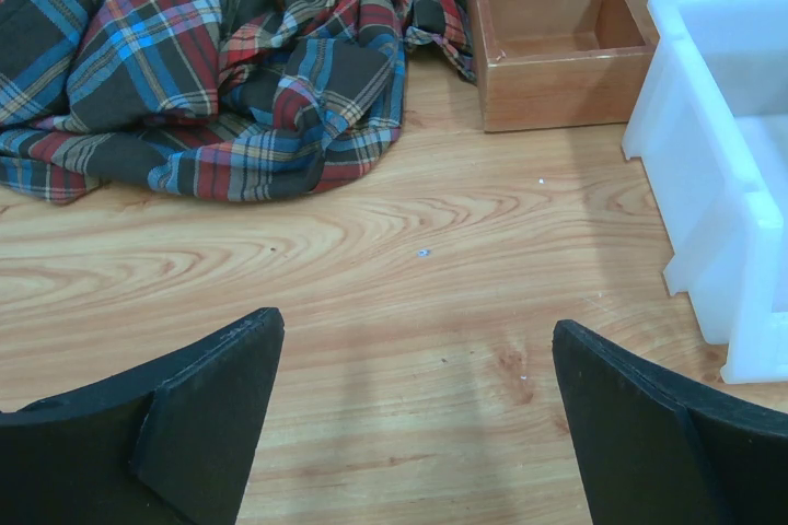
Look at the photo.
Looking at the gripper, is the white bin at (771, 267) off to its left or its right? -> Right
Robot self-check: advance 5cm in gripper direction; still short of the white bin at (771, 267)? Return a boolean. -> False
